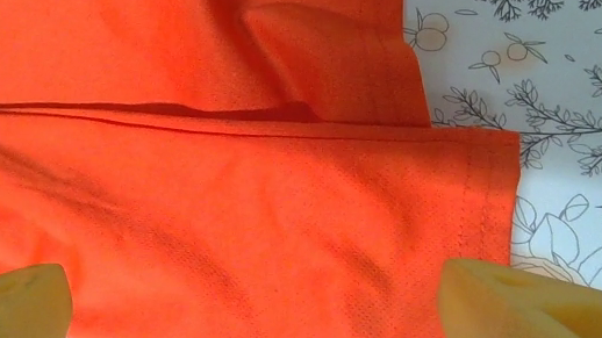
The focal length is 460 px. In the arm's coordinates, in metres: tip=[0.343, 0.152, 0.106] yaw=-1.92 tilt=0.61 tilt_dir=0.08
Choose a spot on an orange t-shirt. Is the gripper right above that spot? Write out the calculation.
Orange t-shirt: pixel (148, 80)
Where the gripper would land: (312, 225)
Offset right in the picture ≈ -0.072 m
Offset up in the picture ≈ 0.061 m
Picture right, in the arm's axes = (cos(yaw), sin(yaw)) = (cos(-1.92), sin(-1.92)) = (-0.342, -0.940)
Picture up, in the arm's axes = (-sin(yaw), cos(yaw)) = (0.940, -0.342)
Move = offset right * picture right + offset up * picture up = -0.072 * (-0.342, -0.940) + 0.061 * (0.940, -0.342) = (0.082, 0.047) m
New position = tip + move = (0.343, 0.152) + (0.082, 0.047) = (0.425, 0.199) m
Distance to move = sqrt(0.082^2 + 0.047^2) = 0.095 m
Lined up (within 0.02 m)? 0.095 >= 0.02, so no
